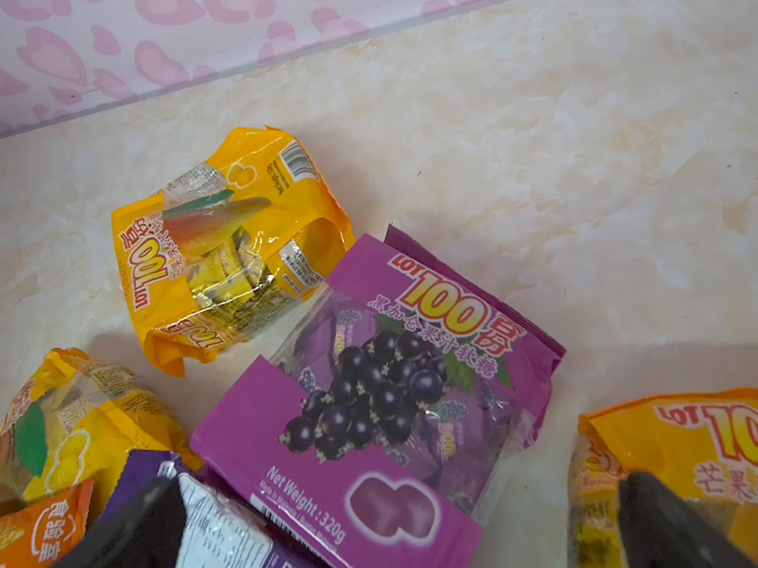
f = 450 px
how wide the large yellow packet at (238, 238) is?
A. 0.089 metres B. 0.259 metres C. 0.152 metres D. 0.442 metres
C
Distance, the purple packet at (363, 436) to the large yellow packet at (238, 238)?
A. 0.634 metres B. 0.315 metres C. 0.078 metres D. 0.156 metres
D
Would you mind estimating how wide the purple packet at (363, 436) is?
A. 0.206 metres B. 0.119 metres C. 0.357 metres
B
